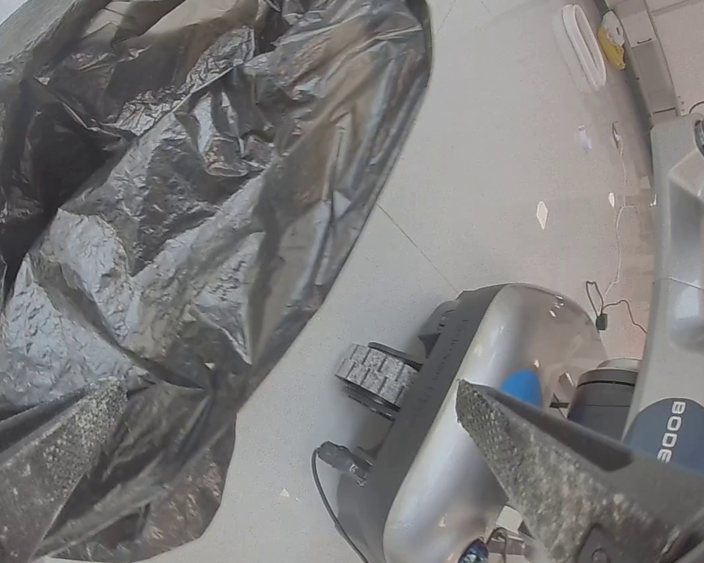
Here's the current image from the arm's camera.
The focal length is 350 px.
How much distance separates the camera from the spot at pixel (583, 227)? Say it as you would aloud.

one hundred twenty-five centimetres

Need depth of the spot at pixel (508, 6) from the camera. Say it as you would aloud.

ninety-two centimetres

Now determine: the spot at pixel (297, 358) or the spot at pixel (433, 196), which is farther from the camera?

the spot at pixel (433, 196)

Depth estimate for the spot at pixel (589, 130), please. Say it as you would aloud.

one hundred thirty-eight centimetres

Where along the depth axis is the spot at pixel (424, 220), counting from the camera? Say it as you would aloud.

sixty-five centimetres

From this vantage point, how far off is the spot at pixel (322, 430)? Say it as you would aloud.

fifty-three centimetres

Please give distance of the spot at pixel (508, 6) from the spot at pixel (433, 196). Say it as you would aloud.

eighty-seven centimetres

